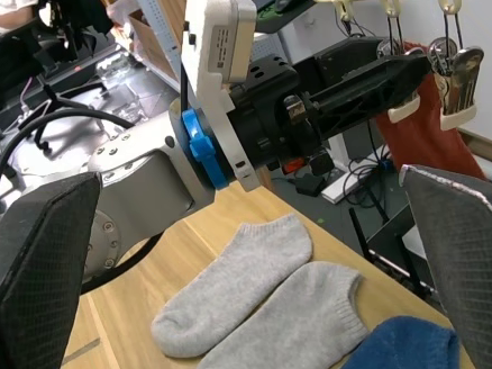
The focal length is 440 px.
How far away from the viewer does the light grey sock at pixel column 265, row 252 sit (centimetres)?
44.9 centimetres, roughly.
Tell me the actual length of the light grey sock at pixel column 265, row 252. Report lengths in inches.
About 7.2 inches, I think.
